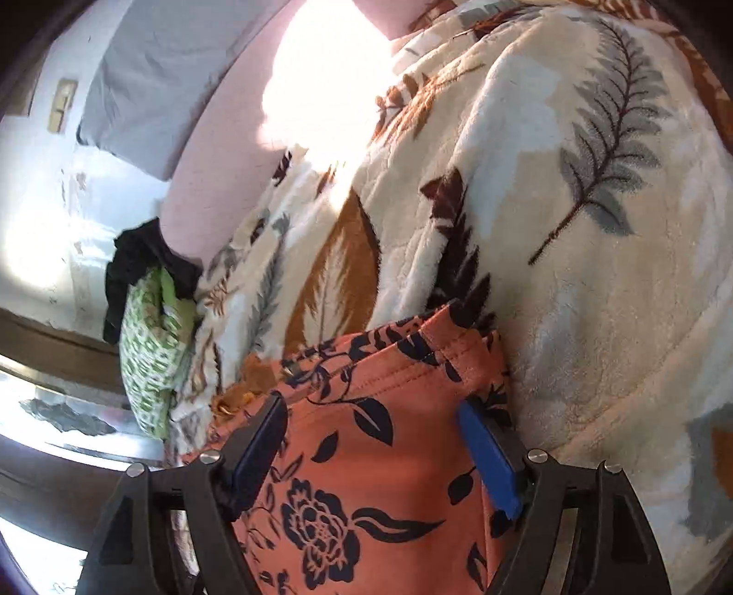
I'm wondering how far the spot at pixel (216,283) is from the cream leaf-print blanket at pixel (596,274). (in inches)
22 in
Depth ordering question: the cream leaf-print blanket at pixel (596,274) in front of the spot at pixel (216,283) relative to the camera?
yes
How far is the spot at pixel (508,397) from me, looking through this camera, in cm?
10 cm
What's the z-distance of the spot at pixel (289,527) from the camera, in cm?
14 cm
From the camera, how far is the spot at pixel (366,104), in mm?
263 mm
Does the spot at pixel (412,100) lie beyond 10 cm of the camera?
yes
